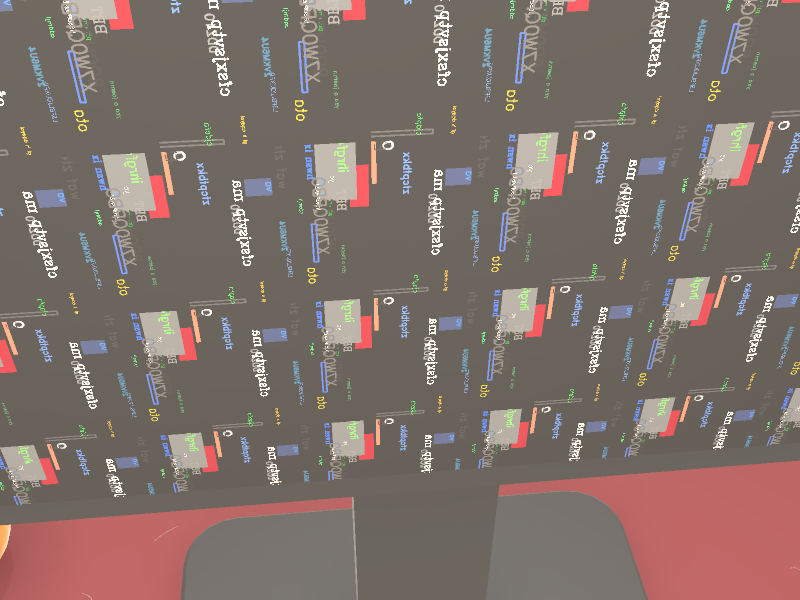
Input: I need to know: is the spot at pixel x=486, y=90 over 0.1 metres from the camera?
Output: Yes.
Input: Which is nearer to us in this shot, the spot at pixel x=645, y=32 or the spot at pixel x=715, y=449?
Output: The spot at pixel x=645, y=32.
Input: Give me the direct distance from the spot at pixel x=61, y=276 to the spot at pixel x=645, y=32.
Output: 0.165 metres.
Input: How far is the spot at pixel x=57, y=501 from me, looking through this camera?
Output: 0.318 metres.
